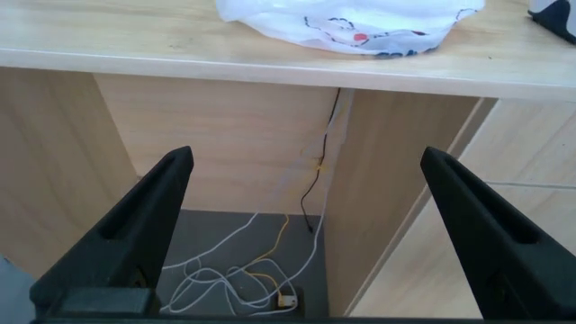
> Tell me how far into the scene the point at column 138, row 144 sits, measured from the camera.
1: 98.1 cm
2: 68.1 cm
1
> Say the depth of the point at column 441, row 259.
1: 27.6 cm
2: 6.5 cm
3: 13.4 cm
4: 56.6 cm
4
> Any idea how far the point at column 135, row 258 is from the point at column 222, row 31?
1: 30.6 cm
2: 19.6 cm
1
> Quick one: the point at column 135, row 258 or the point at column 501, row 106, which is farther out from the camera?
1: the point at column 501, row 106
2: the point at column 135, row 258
1
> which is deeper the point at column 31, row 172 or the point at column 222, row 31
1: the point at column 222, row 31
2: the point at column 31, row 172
2
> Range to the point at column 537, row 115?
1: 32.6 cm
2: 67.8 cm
1
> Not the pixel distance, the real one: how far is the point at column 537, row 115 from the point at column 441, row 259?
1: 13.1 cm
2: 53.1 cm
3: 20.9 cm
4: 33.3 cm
4
